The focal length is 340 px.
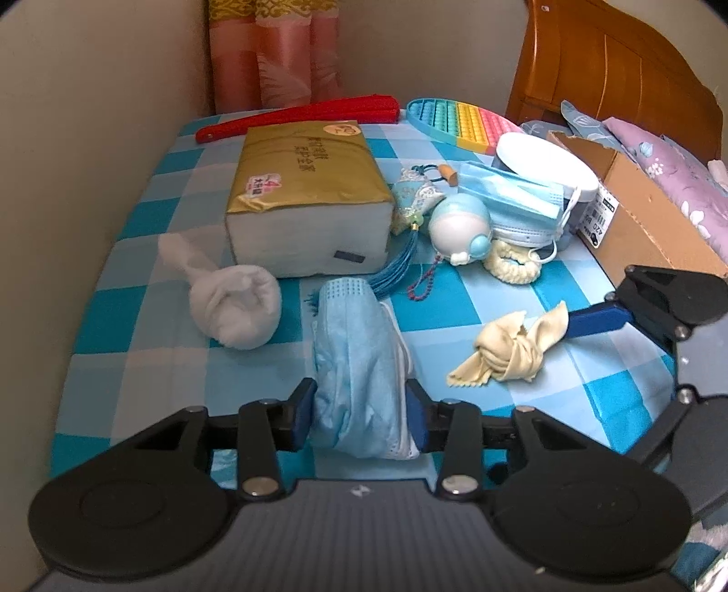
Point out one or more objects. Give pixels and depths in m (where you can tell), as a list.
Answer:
- cream cloth (509, 350): 0.170 m
- cardboard box (637, 214)
- cream scrunchie (514, 266): 0.228 m
- crumpled light-blue face mask (359, 359): 0.141 m
- white-lidded jar (546, 169): 0.223 m
- blue-white ball toy (460, 227): 0.214 m

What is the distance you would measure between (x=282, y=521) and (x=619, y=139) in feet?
4.017

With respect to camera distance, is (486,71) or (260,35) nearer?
(260,35)

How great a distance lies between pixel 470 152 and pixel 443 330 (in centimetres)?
29.6

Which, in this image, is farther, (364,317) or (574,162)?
(574,162)

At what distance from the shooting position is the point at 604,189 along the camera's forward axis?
0.237 m

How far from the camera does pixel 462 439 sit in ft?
0.259

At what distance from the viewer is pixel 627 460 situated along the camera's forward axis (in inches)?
2.08

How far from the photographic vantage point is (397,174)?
325 mm

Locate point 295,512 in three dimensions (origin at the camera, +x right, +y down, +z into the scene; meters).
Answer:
(-0.011, 0.036, 0.050)

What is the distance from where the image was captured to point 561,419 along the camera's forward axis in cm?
16.6

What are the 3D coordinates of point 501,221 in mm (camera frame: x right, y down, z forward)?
(106, -64, 235)

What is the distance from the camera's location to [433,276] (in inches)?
9.14

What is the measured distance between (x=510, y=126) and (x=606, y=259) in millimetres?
337

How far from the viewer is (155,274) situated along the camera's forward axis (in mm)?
215

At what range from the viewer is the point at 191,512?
0.154 ft

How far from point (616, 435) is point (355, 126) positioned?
0.300m

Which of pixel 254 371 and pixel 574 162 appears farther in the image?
pixel 574 162
